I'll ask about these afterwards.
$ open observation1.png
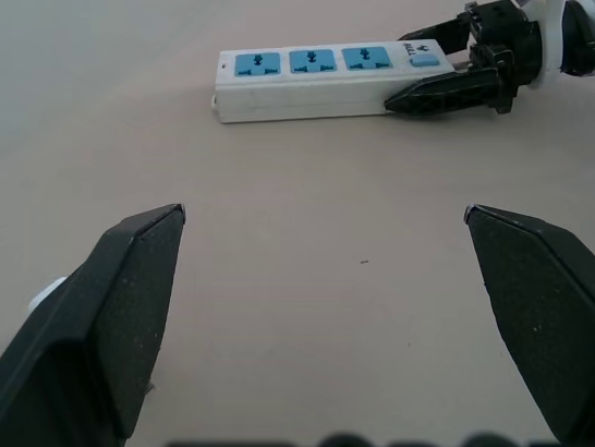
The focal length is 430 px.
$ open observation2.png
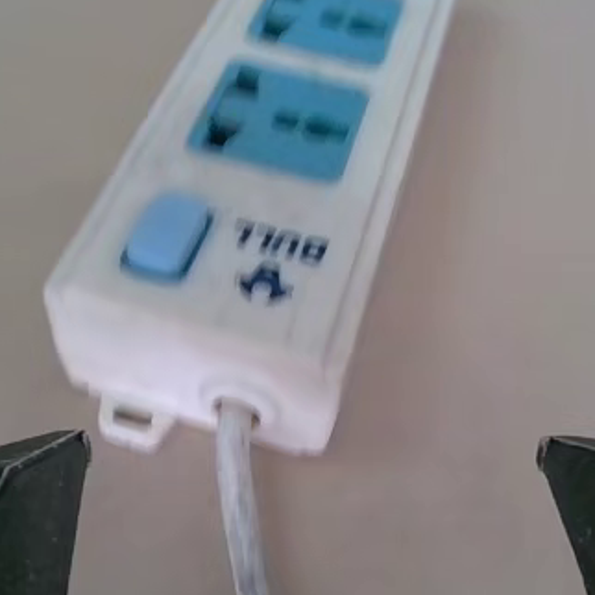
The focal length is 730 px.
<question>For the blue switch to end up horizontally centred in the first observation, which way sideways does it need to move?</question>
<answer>left</answer>
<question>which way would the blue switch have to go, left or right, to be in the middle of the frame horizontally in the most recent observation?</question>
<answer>right</answer>
